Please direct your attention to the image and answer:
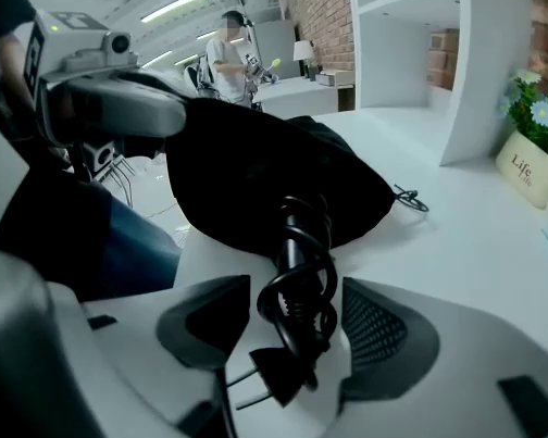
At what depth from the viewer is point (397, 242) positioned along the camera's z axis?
12.8 centimetres

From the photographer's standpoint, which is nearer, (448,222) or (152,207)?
(448,222)

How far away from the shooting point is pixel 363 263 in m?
0.13

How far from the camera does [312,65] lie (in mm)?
946

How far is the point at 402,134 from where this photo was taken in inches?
8.85

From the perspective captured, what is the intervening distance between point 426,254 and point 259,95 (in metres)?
1.19

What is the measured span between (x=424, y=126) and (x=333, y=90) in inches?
30.22

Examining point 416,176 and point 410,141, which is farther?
point 410,141

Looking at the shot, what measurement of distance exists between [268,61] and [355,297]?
8.130 ft

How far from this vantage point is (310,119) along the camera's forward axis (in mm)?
331

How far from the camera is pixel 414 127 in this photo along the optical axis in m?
0.23

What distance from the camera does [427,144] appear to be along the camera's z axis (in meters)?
0.19

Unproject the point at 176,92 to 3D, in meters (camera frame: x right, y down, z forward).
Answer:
(-0.074, -0.087, 0.091)

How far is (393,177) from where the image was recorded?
0.18 metres

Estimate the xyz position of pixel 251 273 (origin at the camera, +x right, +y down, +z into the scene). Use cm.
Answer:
(-2.1, 5.1, 15.4)

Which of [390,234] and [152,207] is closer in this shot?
[390,234]

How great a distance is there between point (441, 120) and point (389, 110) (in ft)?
0.44
